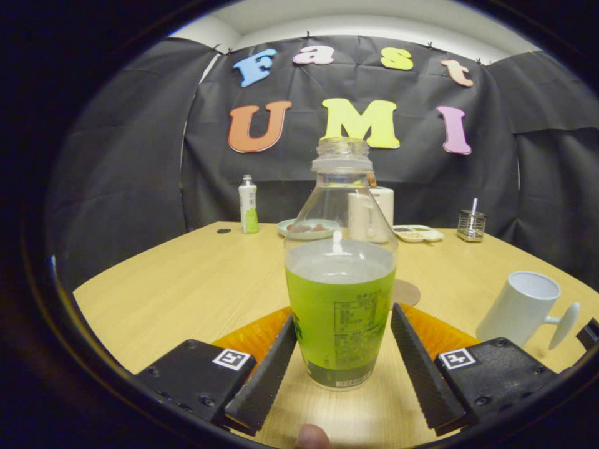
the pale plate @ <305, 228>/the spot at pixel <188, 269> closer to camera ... The pale plate @ <305, 228>.
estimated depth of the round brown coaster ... 0.261 m.
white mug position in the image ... <371, 215>
